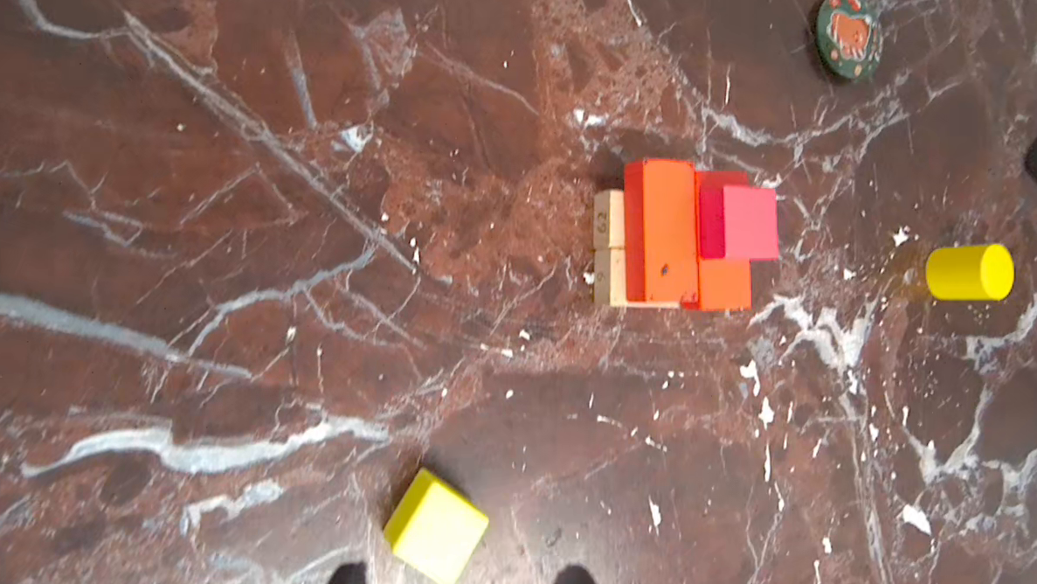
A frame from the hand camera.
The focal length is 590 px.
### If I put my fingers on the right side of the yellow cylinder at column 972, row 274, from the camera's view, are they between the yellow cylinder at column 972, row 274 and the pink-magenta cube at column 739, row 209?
no

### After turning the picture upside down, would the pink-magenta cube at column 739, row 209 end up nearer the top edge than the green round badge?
yes

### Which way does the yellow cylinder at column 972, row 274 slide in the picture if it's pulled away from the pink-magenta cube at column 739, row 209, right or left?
right

